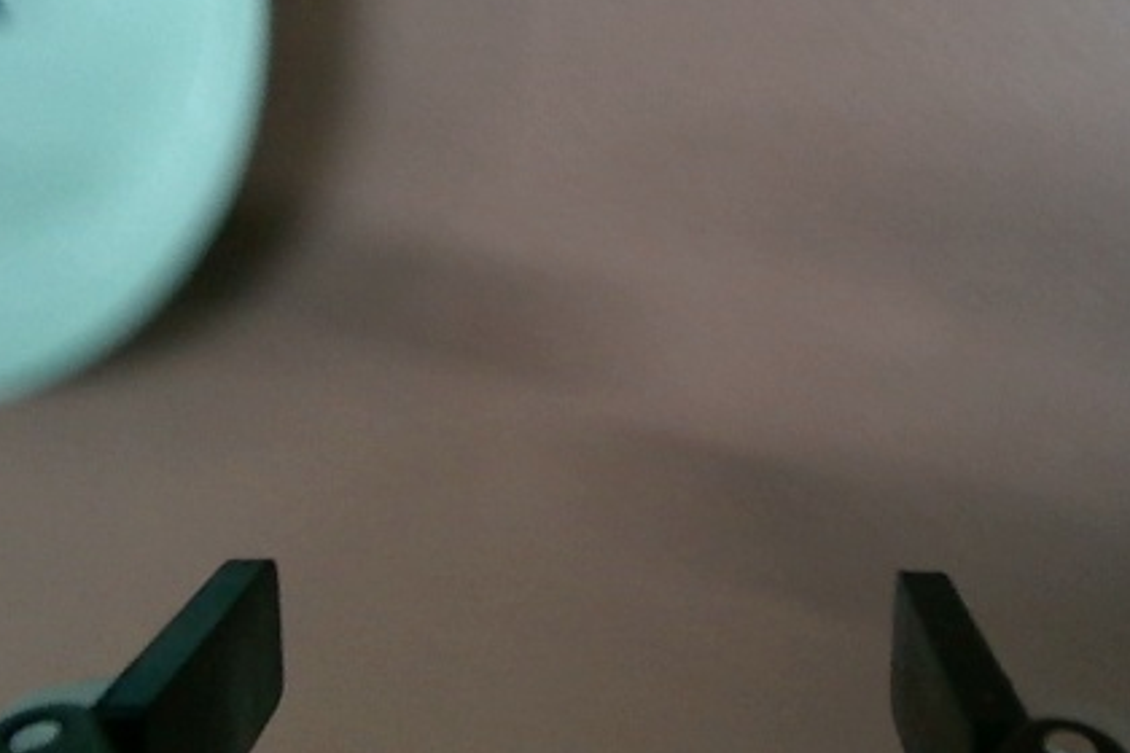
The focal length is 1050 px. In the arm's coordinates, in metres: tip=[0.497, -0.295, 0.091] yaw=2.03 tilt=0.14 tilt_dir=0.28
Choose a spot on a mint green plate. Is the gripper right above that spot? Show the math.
Mint green plate: at (9, 181)
Spot straight below the gripper: (621, 387)
Error right in the image ≈ -0.144 m
Error up in the image ≈ 0.056 m
Image right, in the arm's axes = (cos(yaw), sin(yaw)) = (cos(2.03), sin(2.03)) = (-0.443, 0.896)
Image up, in the arm's axes = (-sin(yaw), cos(yaw)) = (-0.896, -0.443)
Move = error right × image right + error up × image up = -0.144 × (-0.443, 0.896) + 0.056 × (-0.896, -0.443) = (0.014, -0.154) m
Target = tip + move = (0.497, -0.295) + (0.014, -0.154) = (0.511, -0.449) m
Distance to move = √(0.014² + (-0.154)²) = 0.155 m
Lined up (within 0.02 m)? 0.155 ≥ 0.02, so no
